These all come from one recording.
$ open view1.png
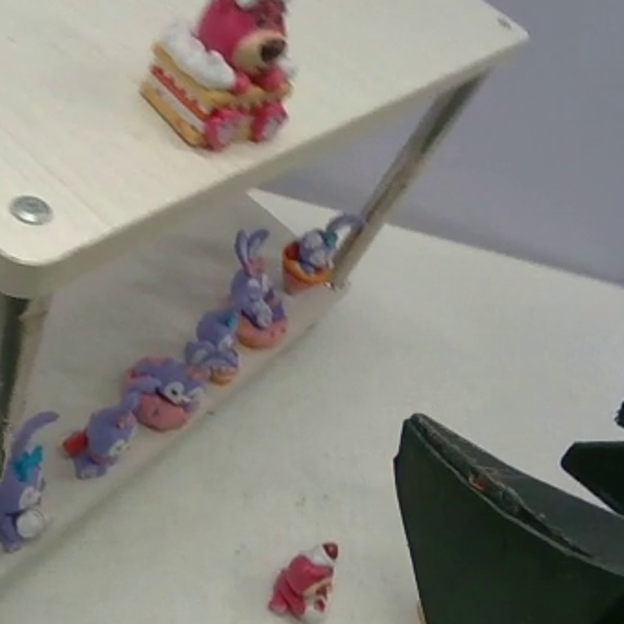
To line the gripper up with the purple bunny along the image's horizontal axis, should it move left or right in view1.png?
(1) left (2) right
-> (1)
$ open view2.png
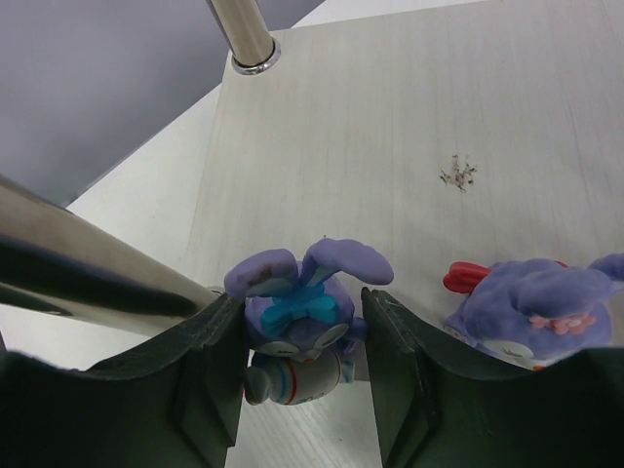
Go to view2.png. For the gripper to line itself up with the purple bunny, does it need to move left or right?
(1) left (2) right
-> (2)
